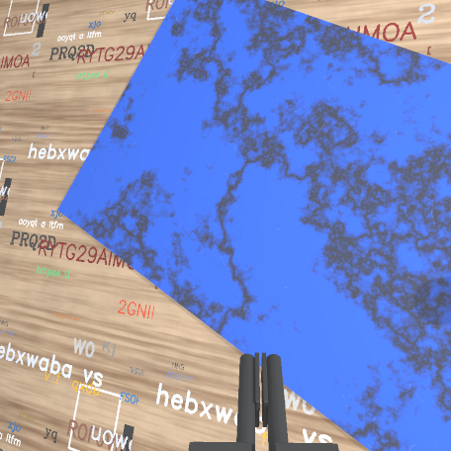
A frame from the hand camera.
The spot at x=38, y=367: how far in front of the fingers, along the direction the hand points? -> 27.6cm
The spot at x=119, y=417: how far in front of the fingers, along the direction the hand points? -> 21.7cm
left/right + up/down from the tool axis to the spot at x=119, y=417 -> Left 13.9cm and down 25.7cm
